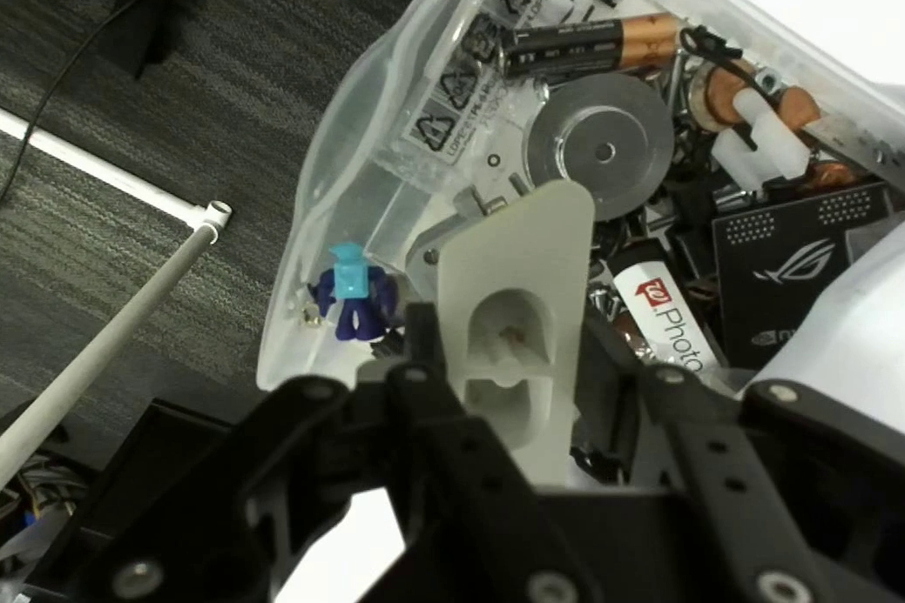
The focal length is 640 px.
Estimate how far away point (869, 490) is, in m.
0.101
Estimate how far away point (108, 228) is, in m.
1.177
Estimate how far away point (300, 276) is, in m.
0.215
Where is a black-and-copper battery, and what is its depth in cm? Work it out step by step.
Location: (625, 43)
Edges: (498, 57), (676, 38)
Size in the image = sqrt((676 - 498)^2 + (57 - 38)^2) = 179 px
Real size ≈ 4.9 cm
Distance from the camera = focal length * real size / size in the image = 640 * 4.9 / 179 = 17.5 cm
